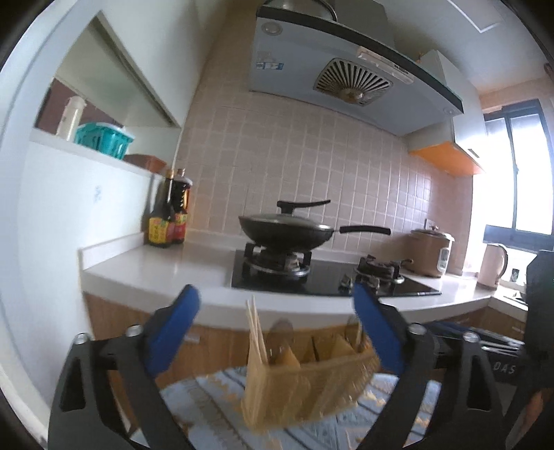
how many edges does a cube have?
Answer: a cube has 12 edges.
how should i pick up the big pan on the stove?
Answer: hold it by its long side handle and keep it level so the lid doesn't slide off.
Please tell me the depth of pixel (x=450, y=187) as seen from the camera. Reply in plain English.
Answer: The distance from the camera to pixel (x=450, y=187) is 1144 millimeters.
Pixel (x=268, y=89) farther than the white counter located at (x=155, y=270) by? Reply in plain English.
Answer: The difference in camera distance, pixel (x=268, y=89) minus the white counter located at (x=155, y=270), is 420 millimeters.
Guess how far the lidded wok located at (x=287, y=232) is from the lens. Reply in plain English.
Answer: From the viewpoint of this photo, the lidded wok located at (x=287, y=232) is 573 millimeters away.
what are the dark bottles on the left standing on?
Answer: the white counter
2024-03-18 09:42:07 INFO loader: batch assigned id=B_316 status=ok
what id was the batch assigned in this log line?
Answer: B_316
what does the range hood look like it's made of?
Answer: it looks like shiny metal, probably stainless steel.
